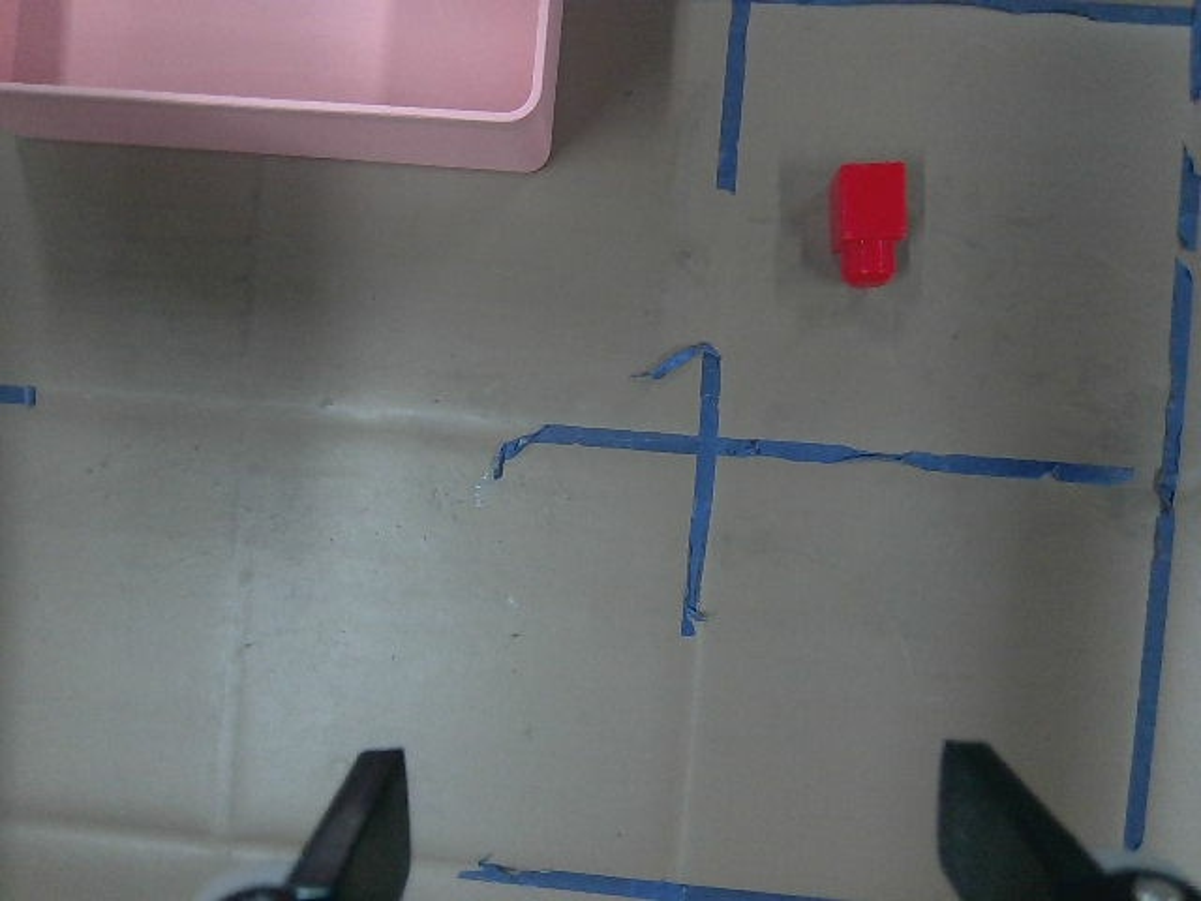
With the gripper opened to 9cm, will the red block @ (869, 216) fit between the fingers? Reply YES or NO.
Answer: YES
